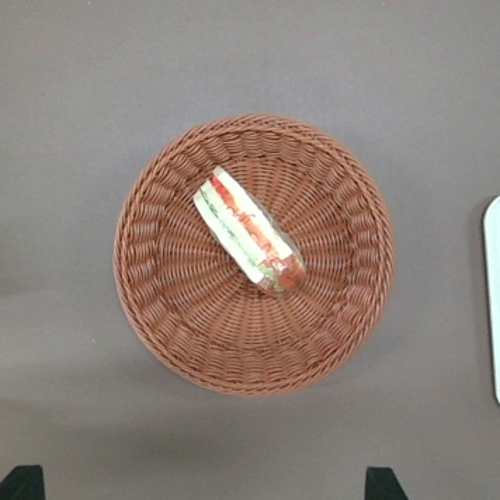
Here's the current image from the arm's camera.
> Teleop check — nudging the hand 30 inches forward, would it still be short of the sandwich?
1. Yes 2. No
2. No
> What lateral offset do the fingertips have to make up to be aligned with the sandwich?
right: 0.5 inches
